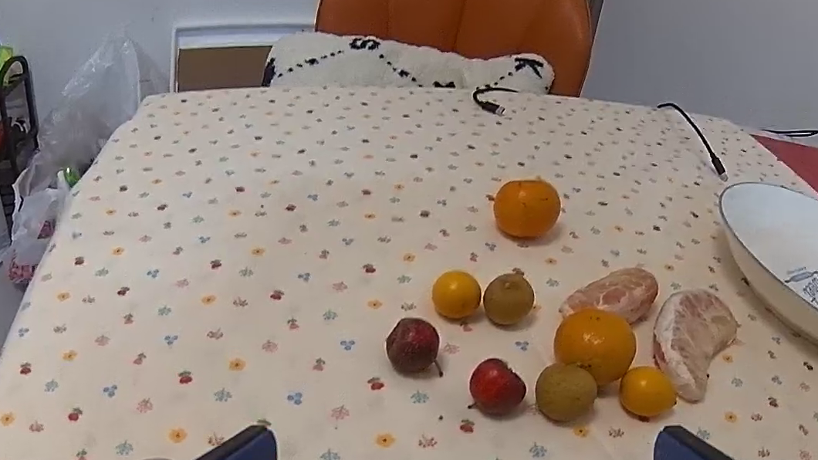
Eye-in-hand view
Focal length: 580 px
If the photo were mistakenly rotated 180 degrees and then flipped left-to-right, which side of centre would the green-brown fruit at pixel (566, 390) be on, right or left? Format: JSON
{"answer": "right"}
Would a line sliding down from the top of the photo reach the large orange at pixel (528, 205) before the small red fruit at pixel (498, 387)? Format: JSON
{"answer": "yes"}
